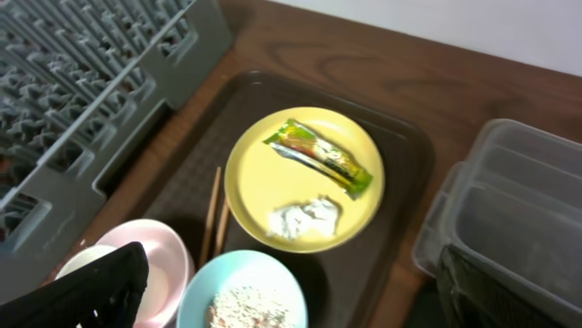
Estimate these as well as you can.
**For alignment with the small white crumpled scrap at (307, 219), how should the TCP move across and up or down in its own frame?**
Right: 0.8 in, then down: 4.7 in.

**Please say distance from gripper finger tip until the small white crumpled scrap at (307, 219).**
9.1 in.

